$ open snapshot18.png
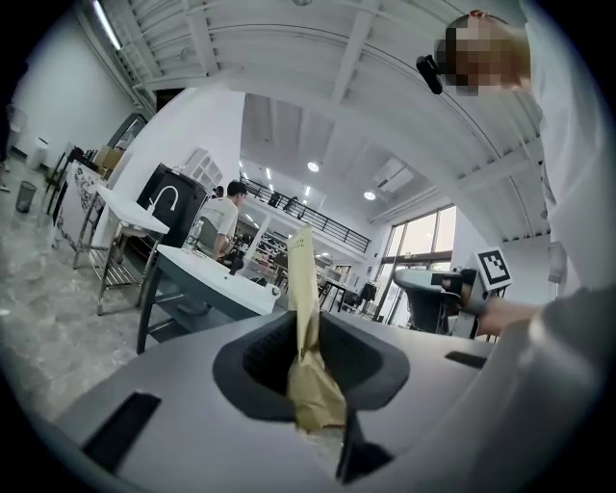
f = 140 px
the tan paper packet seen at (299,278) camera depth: 0.1 m
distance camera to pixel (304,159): 6.0 m
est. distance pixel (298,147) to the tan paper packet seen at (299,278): 6.9 m
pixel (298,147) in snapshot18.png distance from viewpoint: 5.6 m
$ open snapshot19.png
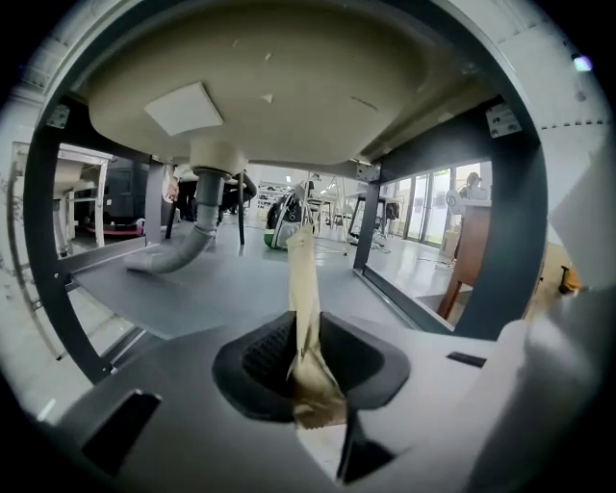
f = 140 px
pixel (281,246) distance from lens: 1.0 m
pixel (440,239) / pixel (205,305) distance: 5.0 m
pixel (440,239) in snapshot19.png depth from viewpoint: 3.3 m
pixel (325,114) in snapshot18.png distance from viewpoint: 1.3 m
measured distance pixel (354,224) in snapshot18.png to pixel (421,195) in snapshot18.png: 3.4 m
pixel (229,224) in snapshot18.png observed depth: 1.2 m
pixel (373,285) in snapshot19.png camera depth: 0.3 m
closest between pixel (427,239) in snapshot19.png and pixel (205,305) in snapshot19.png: pixel (205,305) in snapshot19.png
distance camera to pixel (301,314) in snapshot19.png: 0.1 m
